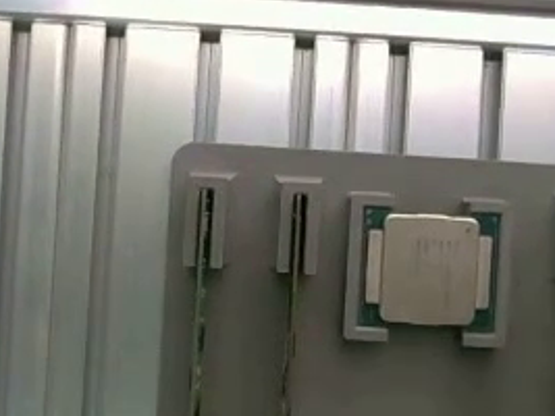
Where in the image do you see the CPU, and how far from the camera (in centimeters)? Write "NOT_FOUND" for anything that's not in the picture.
[429, 267], 32.5 centimetres
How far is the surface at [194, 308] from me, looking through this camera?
33.2 centimetres
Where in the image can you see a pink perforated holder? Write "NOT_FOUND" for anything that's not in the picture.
NOT_FOUND
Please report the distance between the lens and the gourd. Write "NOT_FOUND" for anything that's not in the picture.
NOT_FOUND
